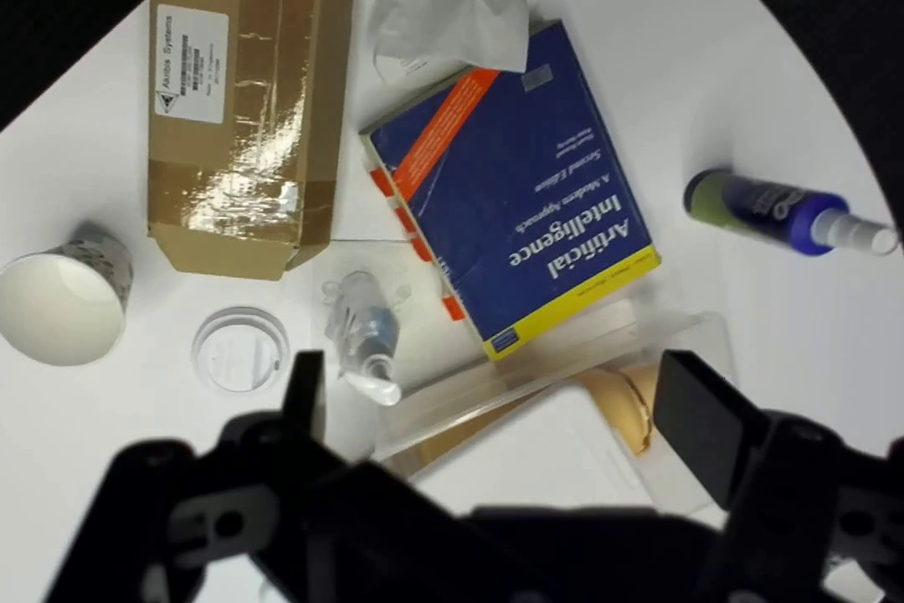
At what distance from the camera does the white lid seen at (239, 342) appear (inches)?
22.3 in
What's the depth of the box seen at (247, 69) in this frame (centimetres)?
45.4 cm
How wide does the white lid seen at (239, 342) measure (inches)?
3.4 in
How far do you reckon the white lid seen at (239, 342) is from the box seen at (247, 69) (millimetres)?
239 mm
